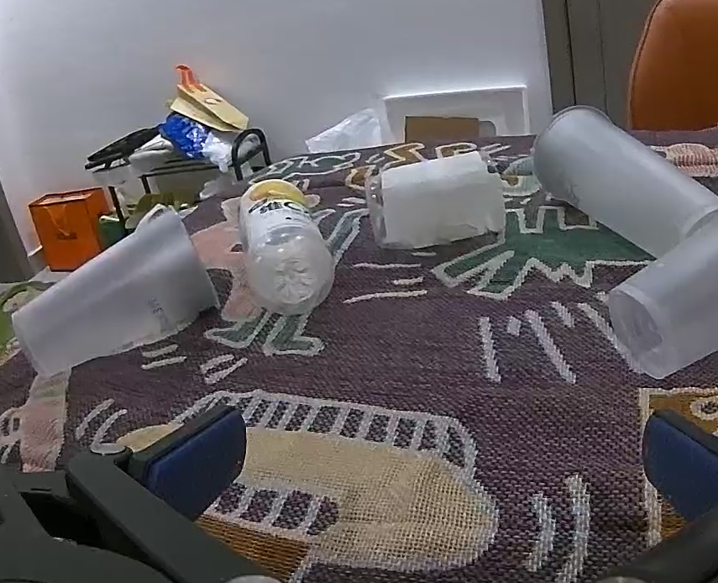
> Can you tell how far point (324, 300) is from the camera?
445 mm
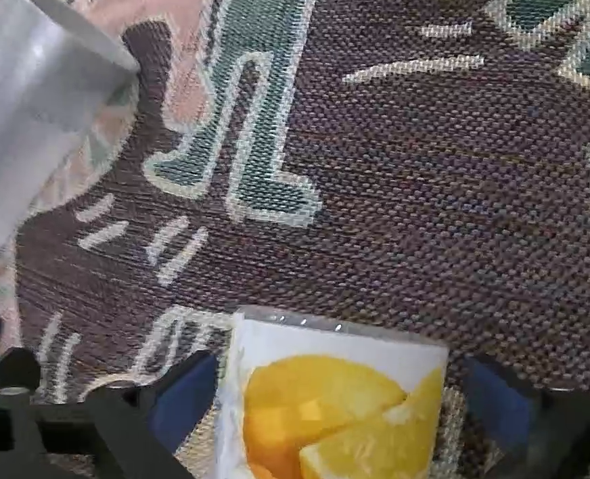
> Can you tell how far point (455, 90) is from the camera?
176 mm
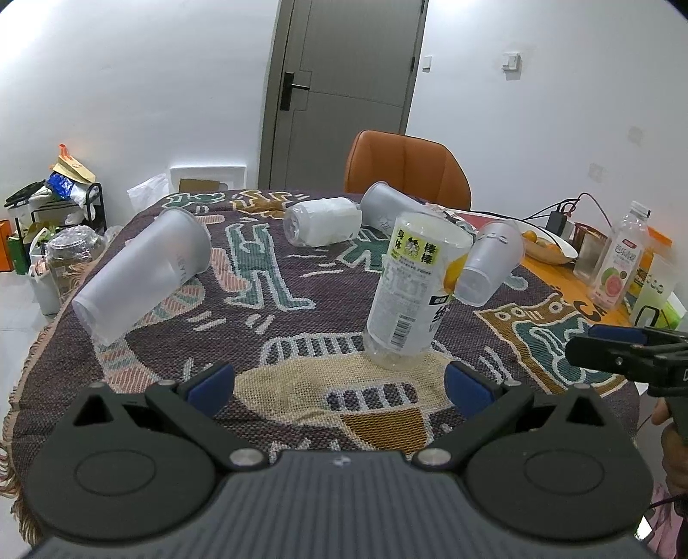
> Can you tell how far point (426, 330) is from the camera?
239 mm
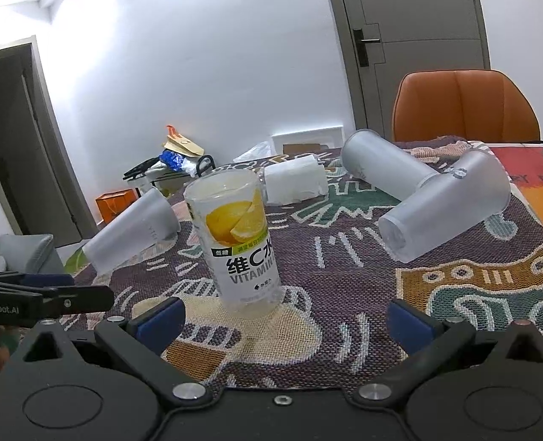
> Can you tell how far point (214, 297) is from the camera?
321 mm
